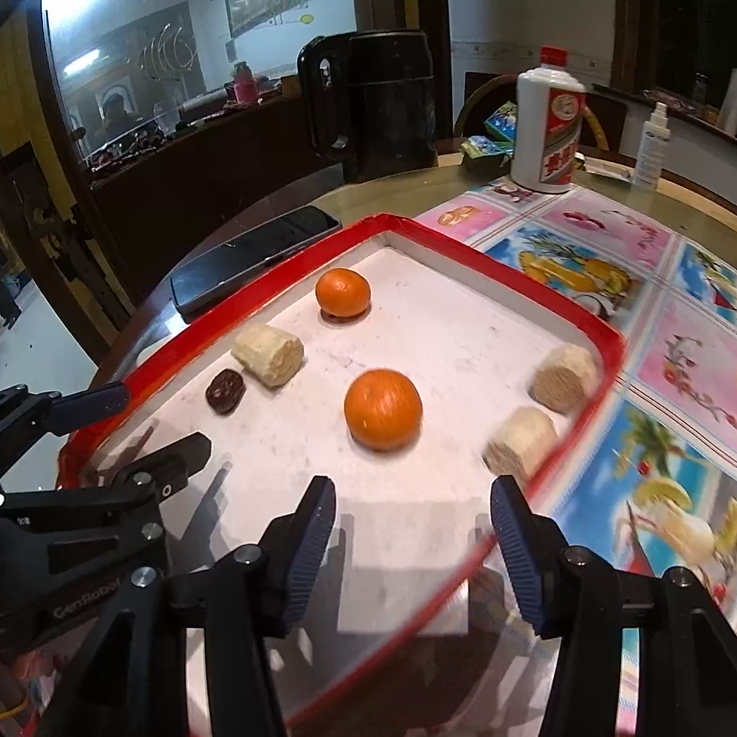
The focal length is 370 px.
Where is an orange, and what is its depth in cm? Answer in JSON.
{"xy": [383, 402], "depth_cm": 15.6}
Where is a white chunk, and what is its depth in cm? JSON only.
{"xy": [271, 353], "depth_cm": 18.1}
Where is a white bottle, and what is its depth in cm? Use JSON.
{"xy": [552, 98], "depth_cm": 26.6}
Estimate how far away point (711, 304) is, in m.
0.246
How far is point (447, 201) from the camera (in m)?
0.347
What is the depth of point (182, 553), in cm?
14.5
